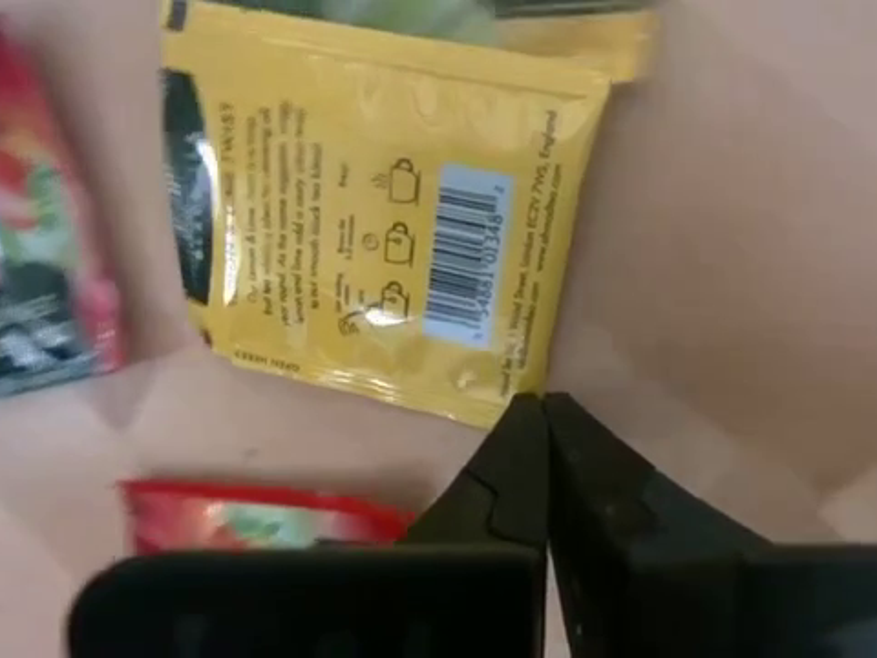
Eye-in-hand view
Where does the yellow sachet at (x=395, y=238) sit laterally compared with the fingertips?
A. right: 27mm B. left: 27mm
B.

